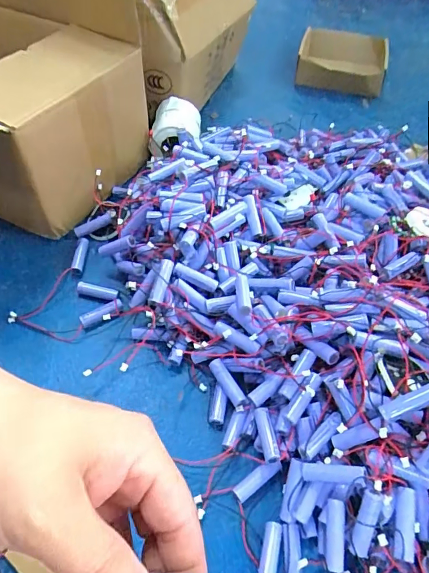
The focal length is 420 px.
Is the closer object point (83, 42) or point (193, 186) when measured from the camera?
point (193, 186)

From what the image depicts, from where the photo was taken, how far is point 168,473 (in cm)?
16.0

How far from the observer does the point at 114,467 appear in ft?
0.488

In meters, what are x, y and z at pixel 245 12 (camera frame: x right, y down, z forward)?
(0.055, -0.482, 0.745)

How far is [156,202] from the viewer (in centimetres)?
48.9

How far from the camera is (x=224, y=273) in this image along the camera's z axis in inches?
18.20

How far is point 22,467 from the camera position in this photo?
134 mm

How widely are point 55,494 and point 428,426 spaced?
0.990 feet

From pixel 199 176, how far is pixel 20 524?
1.347ft

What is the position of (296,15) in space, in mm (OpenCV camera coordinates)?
(226, -749, 1171)

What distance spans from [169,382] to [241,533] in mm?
156

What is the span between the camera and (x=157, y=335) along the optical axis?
462 millimetres

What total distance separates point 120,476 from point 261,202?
1.399 feet

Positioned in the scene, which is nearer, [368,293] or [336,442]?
[336,442]

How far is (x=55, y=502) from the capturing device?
13.1 cm

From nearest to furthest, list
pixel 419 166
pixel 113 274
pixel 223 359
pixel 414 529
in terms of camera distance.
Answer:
pixel 414 529 → pixel 223 359 → pixel 113 274 → pixel 419 166

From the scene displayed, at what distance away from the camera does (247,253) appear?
18.98 inches

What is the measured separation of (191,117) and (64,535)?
60.8cm

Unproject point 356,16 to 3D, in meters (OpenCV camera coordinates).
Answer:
(0.367, -0.698, 1.095)

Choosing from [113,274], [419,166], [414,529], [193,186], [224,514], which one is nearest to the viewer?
[414,529]

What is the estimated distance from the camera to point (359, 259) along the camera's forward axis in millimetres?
456

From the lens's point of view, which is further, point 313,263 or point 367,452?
point 313,263

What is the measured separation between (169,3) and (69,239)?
337mm
